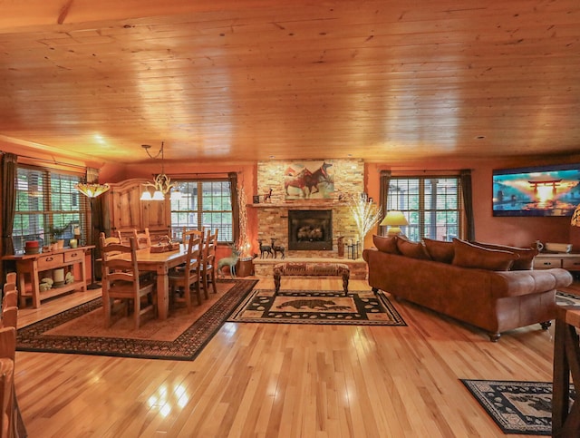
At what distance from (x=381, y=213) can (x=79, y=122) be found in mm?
5679

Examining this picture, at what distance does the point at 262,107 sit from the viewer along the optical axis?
3344 mm

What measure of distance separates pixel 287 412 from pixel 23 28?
9.55 feet

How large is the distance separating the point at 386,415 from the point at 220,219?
5886 millimetres

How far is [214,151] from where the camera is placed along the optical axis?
19.3 feet

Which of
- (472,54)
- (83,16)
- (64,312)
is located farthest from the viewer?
(64,312)

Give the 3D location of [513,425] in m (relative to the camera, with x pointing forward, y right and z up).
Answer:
(1.95, 1.44, -1.33)

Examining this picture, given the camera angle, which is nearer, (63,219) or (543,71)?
(543,71)

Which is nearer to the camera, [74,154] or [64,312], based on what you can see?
[64,312]

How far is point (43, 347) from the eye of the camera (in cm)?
310

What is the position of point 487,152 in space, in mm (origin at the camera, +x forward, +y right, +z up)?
(6004, 3914, 1314)

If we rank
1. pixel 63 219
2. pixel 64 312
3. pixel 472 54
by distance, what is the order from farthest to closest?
pixel 63 219, pixel 64 312, pixel 472 54

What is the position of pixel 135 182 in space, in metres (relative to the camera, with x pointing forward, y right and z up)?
(6.40, -3.27, 0.77)

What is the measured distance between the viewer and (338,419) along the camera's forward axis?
2.01 m

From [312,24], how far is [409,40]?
684mm

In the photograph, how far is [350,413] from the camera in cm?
208

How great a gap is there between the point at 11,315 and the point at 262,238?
566cm

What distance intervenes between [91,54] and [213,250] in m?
3.61

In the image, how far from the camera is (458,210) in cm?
684

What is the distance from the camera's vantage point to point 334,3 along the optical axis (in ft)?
5.45

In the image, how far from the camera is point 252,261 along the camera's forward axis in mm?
6539

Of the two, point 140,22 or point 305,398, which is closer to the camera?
point 140,22

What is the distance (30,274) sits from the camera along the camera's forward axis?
14.7 ft
